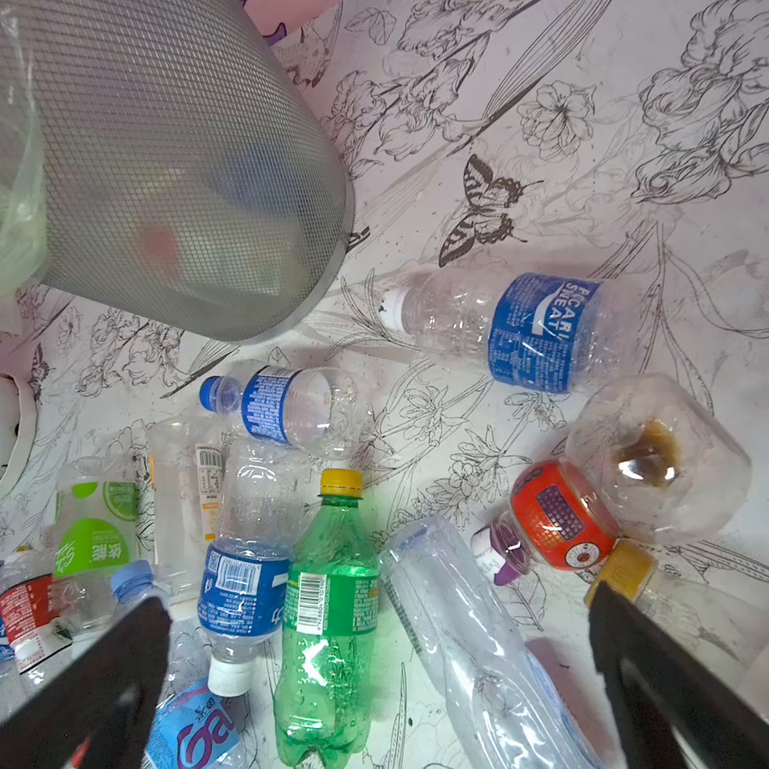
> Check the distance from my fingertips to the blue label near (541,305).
0.191 m.
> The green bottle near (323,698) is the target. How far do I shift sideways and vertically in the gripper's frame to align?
0.034 m to the left / 0.183 m down.
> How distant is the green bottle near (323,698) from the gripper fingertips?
0.206 m.
